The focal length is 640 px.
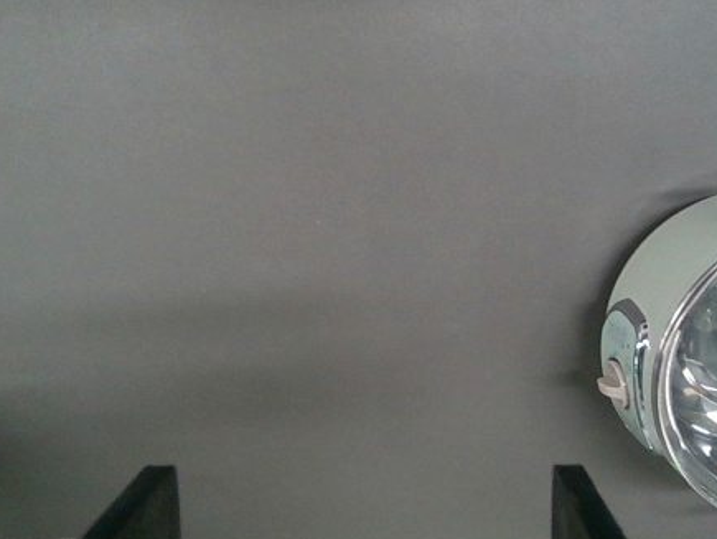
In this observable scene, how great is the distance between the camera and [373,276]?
0.578 metres

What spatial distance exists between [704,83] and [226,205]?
0.422 meters

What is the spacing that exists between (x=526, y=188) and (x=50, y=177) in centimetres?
42.0

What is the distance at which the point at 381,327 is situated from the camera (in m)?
0.589

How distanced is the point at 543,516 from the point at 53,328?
50.7 centimetres

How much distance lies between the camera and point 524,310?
57.5 cm

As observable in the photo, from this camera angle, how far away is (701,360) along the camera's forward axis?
54.9cm

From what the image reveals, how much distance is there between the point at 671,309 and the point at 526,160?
0.175 meters

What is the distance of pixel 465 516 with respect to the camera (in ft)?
2.075

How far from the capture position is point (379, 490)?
2.072 ft

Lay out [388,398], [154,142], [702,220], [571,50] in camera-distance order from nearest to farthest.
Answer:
[702,220] < [571,50] < [154,142] < [388,398]

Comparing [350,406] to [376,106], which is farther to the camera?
[350,406]

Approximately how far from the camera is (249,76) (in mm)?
543

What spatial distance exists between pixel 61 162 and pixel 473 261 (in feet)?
1.229

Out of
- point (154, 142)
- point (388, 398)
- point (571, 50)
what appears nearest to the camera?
point (571, 50)

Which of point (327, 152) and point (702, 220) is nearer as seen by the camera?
point (702, 220)

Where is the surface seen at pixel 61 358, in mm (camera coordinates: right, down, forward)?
(-281, 84, 620)

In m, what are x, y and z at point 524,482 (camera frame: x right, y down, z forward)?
(0.164, 0.209, 0.618)

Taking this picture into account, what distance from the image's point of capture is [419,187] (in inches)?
21.84

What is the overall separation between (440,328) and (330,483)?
0.636 feet

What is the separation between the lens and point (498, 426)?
60.6 centimetres

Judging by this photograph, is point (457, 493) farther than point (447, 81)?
Yes

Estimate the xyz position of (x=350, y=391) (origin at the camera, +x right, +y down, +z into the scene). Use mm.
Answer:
(-7, 115, 608)
